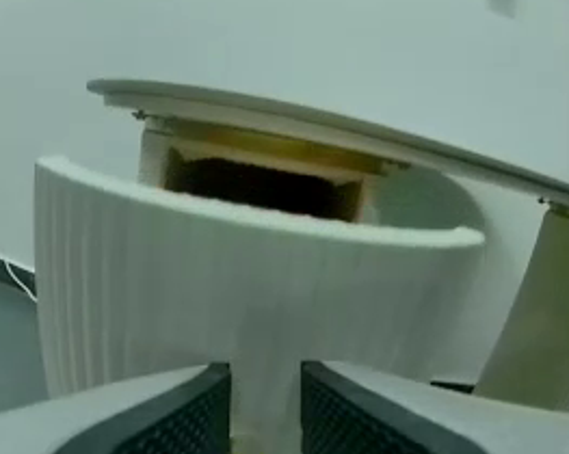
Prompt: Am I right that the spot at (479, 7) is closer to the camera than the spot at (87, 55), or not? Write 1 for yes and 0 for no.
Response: 1

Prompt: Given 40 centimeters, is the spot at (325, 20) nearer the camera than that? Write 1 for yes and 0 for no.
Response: 0

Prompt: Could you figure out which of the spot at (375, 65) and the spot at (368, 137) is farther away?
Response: spot at (375, 65)

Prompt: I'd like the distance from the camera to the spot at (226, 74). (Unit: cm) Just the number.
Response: 86.8

